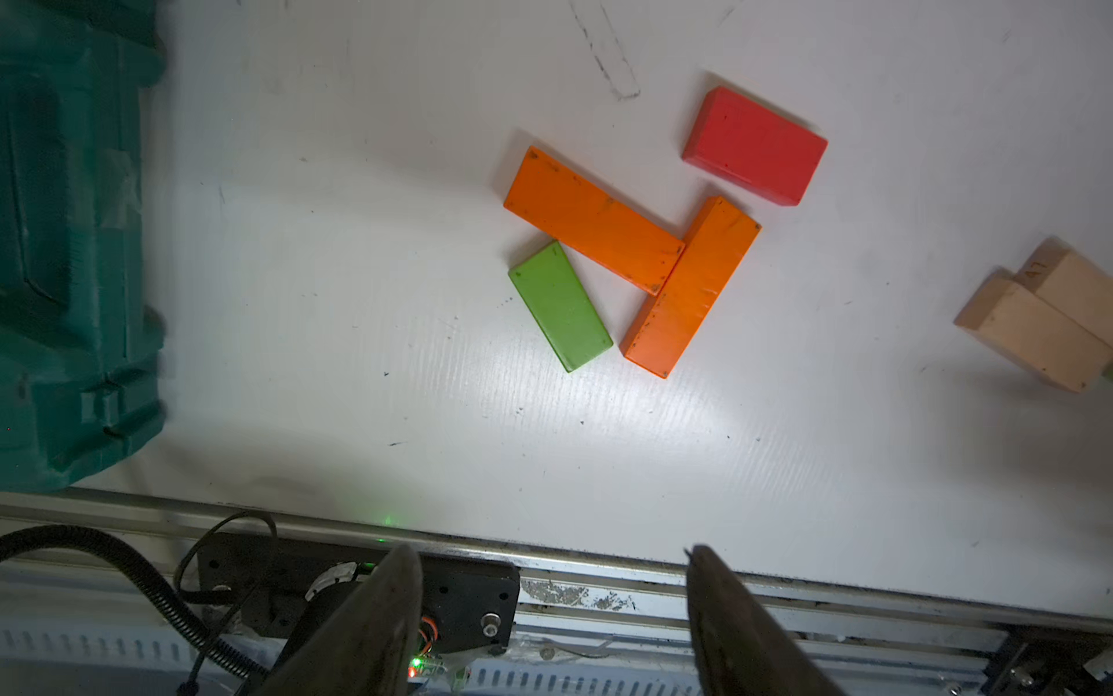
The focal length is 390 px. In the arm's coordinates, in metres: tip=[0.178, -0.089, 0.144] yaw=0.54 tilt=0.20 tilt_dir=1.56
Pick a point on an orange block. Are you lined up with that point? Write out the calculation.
Orange block: pixel (562, 204)
Where the gripper would land: (529, 368)
Gap right in the picture ≈ 0.017 m
Gap up in the picture ≈ 0.083 m
Picture right, in the arm's axes = (cos(yaw), sin(yaw)) = (cos(0.54), sin(0.54)) = (0.858, 0.514)
Picture up, in the arm's axes = (-sin(yaw), cos(yaw)) = (-0.514, 0.858)
Move = gap right · picture right + gap up · picture up = 0.017 · (0.858, 0.514) + 0.083 · (-0.514, 0.858) = (-0.028, 0.080) m
Goal = tip + move = (0.178, -0.089) + (-0.028, 0.080) = (0.150, -0.009) m
Length of the move = √((-0.028)² + 0.080²) = 0.085 m
Lined up (within 0.02 m)? 0.085 ≥ 0.02, so no
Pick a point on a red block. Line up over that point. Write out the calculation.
Red block: pixel (748, 143)
Where the gripper would land: (529, 368)
Gap right in the picture ≈ 0.103 m
Gap up in the picture ≈ 0.107 m
Picture right, in the arm's axes = (cos(yaw), sin(yaw)) = (cos(0.54), sin(0.54)) = (0.858, 0.514)
Picture up, in the arm's axes = (-sin(yaw), cos(yaw)) = (-0.514, 0.858)
Move = gap right · picture right + gap up · picture up = 0.103 · (0.858, 0.514) + 0.107 · (-0.514, 0.858) = (0.033, 0.145) m
Goal = tip + move = (0.178, -0.089) + (0.033, 0.145) = (0.211, 0.056) m
Length of the move = √(0.033² + 0.145²) = 0.149 m
Lined up before moving (within 0.02 m)? 0.149 ≥ 0.02, so no
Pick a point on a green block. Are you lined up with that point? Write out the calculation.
Green block: pixel (546, 281)
Where the gripper would land: (529, 368)
Gap right in the picture ≈ 0.009 m
Gap up in the picture ≈ 0.048 m
Picture right, in the arm's axes = (cos(yaw), sin(yaw)) = (cos(0.54), sin(0.54)) = (0.858, 0.514)
Picture up, in the arm's axes = (-sin(yaw), cos(yaw)) = (-0.514, 0.858)
Move = gap right · picture right + gap up · picture up = 0.009 · (0.858, 0.514) + 0.048 · (-0.514, 0.858) = (-0.017, 0.046) m
Goal = tip + move = (0.178, -0.089) + (-0.017, 0.046) = (0.161, -0.043) m
Length of the move = √((-0.017)² + 0.046²) = 0.049 m
Lined up (within 0.02 m)? 0.049 ≥ 0.02, so no
